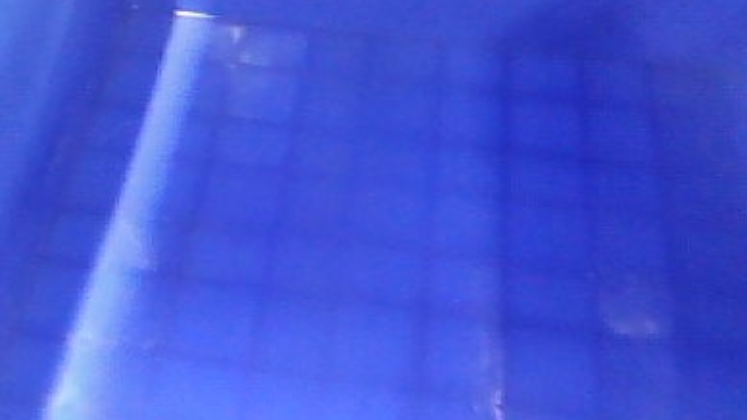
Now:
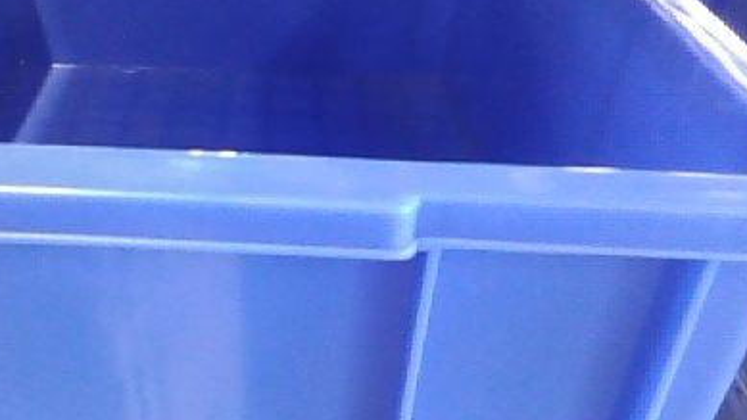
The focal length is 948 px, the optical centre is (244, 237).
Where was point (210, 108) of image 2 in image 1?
[418, 142]
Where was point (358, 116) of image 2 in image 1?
[655, 172]
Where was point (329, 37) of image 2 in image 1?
[616, 9]
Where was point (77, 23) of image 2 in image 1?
out of view
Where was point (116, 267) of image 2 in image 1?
out of view
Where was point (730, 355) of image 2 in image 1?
out of view
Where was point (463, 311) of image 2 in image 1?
out of view
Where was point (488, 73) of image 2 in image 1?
out of view
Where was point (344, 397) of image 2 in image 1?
out of view
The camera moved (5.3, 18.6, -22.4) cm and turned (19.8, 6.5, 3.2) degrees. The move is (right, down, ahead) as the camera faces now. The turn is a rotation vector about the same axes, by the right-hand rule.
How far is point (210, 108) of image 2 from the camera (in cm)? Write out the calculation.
Match in image 1: (418, 142)
Lens distortion: small
Without the rotation = (418, 142) rotated by (-19.8, -6.5, -3.2) degrees = (314, 467)
Shift in y = 467 - 108 = 359 px
Pixels from centre = 467 - 237 = 230 px
Depth = (focal length * move down - pixels from centre * move ahead) / shift = (948 * 18.6 - 230 * (-22.4)) / 359 = (17632.8 - (-5152)) / 359 = 22784.8 / 359 = 63.5 cm
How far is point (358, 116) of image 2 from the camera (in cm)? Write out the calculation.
Match in image 1: (655, 172)
Lens distortion: small
Without the rotation = (655, 172) rotated by (-19.8, -6.5, -3.2) degrees = (548, 482)
Shift in y = 482 - 116 = 366 px
Pixels from centre = 482 - 237 = 245 px
Depth = (focal length * move down - pixels from centre * move ahead) / shift = (948 * 18.6 - 245 * (-22.4)) / 366 = (17632.8 - (-5488)) / 366 = 23120.8 / 366 = 63.2 cm
